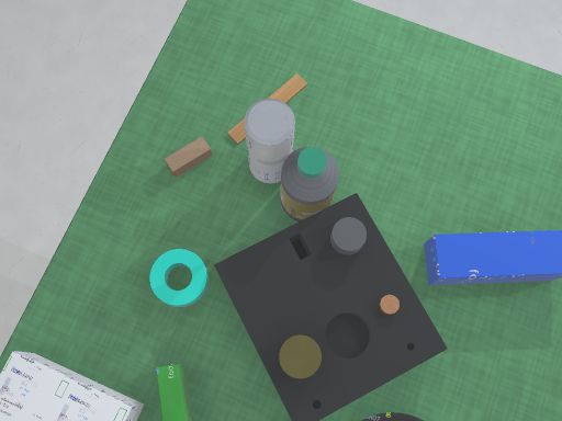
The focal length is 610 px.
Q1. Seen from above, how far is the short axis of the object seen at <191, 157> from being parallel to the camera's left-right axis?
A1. 55 deg

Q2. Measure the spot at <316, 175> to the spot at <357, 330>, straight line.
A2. 170 millimetres

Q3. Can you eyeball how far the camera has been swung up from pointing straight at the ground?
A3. 16 deg

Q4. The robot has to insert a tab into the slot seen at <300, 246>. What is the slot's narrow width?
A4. 14 millimetres

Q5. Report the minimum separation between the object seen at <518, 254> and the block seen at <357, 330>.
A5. 38 millimetres

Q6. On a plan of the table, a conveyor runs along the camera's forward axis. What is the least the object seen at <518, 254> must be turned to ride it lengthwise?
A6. 86 deg

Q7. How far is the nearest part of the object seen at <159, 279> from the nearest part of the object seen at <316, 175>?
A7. 116 millimetres

